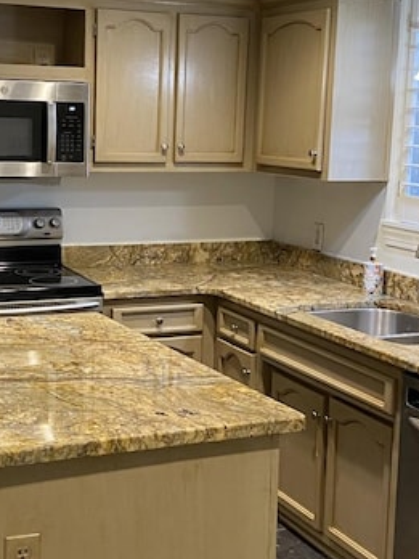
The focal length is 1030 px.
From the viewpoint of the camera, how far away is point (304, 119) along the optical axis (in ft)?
14.7

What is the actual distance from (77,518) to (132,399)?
34 centimetres

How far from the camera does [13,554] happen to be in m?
1.98

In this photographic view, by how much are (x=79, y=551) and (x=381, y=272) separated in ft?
8.63

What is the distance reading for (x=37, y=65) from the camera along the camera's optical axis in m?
4.59

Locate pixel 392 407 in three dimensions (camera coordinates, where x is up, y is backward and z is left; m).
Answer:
(-0.42, -3.39, -0.60)

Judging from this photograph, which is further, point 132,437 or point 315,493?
point 315,493

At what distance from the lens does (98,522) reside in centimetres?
206

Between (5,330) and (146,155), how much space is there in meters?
1.87

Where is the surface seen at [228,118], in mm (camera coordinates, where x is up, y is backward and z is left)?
(760, -4826, -89)

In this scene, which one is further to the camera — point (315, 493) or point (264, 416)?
point (315, 493)

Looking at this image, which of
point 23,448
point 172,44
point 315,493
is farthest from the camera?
point 172,44

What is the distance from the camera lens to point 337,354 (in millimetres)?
3674

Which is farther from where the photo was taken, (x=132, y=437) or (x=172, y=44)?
(x=172, y=44)

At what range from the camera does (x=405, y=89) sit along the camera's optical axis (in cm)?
437

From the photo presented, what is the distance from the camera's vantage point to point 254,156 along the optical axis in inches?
193

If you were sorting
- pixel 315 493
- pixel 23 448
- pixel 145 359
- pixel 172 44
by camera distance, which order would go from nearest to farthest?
1. pixel 23 448
2. pixel 145 359
3. pixel 315 493
4. pixel 172 44

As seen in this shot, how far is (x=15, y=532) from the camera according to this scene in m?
1.97

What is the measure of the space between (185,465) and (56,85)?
2581 millimetres

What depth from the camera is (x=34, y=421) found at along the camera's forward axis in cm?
208

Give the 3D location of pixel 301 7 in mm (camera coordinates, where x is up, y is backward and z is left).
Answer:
(1184, -4464, -396)

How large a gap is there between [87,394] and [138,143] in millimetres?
2488

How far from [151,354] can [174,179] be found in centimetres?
241
